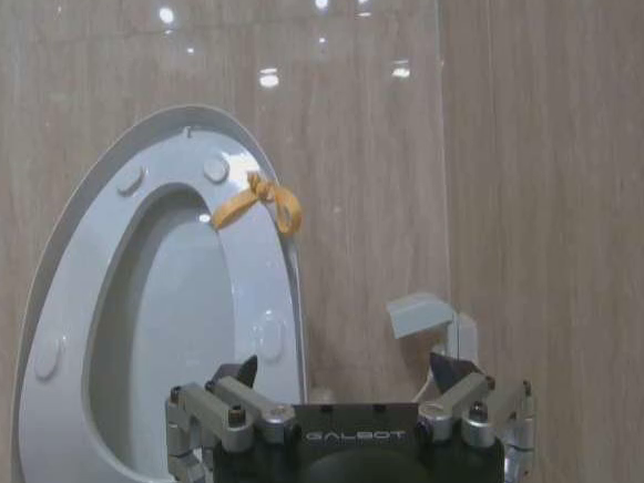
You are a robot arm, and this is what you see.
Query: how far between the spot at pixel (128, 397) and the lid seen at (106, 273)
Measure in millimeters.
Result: ~133 mm
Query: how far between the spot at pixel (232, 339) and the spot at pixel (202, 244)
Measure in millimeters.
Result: ~118 mm
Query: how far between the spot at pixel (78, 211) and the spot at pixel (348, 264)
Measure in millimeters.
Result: ~487 mm
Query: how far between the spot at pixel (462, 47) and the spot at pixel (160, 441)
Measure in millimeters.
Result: ~787 mm
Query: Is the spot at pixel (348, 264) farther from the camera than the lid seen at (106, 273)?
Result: Yes
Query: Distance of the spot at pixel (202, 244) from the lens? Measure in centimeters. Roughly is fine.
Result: Somewhere near 54 cm.
